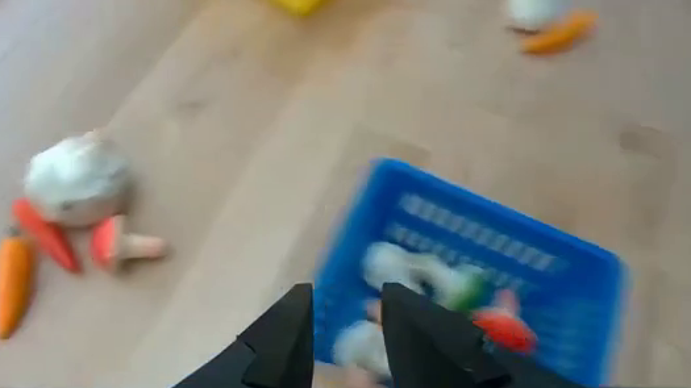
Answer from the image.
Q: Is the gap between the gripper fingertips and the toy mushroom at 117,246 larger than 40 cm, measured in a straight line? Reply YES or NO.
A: NO
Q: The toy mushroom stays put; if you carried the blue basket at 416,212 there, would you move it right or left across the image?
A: left
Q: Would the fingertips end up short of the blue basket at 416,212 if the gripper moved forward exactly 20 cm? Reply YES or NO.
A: NO
